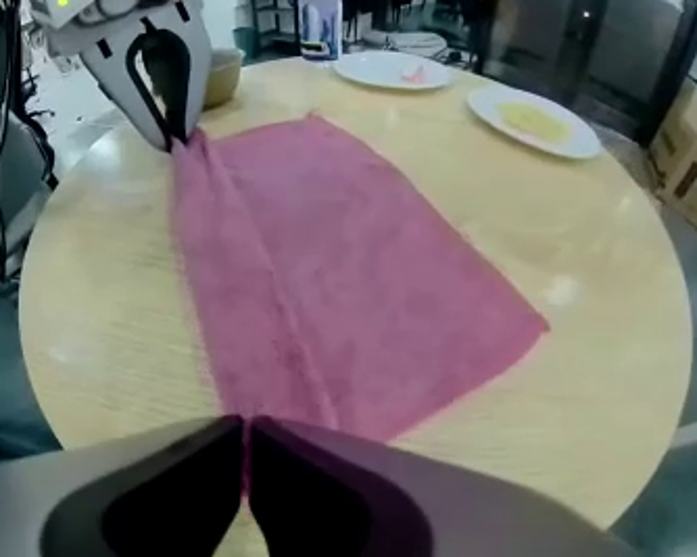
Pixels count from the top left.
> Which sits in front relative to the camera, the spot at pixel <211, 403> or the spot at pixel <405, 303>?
the spot at pixel <211, 403>
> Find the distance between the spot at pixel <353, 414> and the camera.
13.9cm
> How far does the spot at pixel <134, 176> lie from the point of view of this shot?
22.8cm
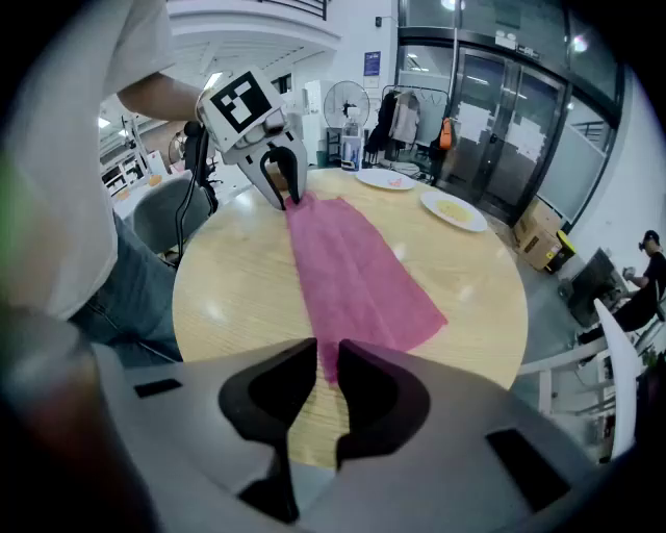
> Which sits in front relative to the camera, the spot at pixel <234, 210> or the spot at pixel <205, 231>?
the spot at pixel <205, 231>
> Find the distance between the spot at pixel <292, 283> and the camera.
16.5cm
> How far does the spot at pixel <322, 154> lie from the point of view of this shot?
268.9cm
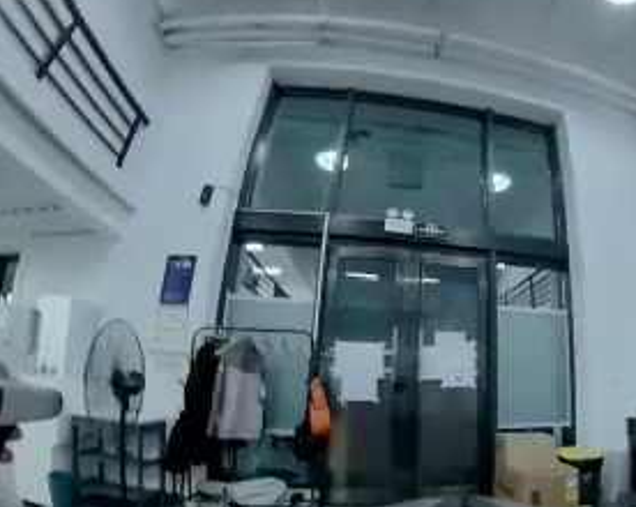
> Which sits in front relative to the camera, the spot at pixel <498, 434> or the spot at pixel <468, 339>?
the spot at pixel <498, 434>
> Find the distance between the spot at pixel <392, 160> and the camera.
395.1cm
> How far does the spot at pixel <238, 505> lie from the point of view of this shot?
240.0cm
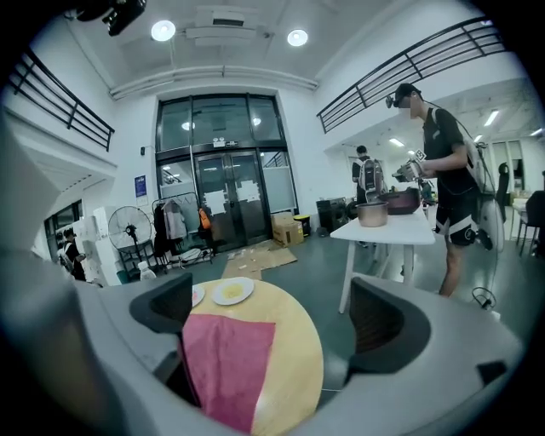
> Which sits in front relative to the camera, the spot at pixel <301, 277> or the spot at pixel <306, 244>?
the spot at pixel <301, 277>
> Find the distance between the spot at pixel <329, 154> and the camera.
376.0cm
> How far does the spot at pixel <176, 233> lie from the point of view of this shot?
227.2cm
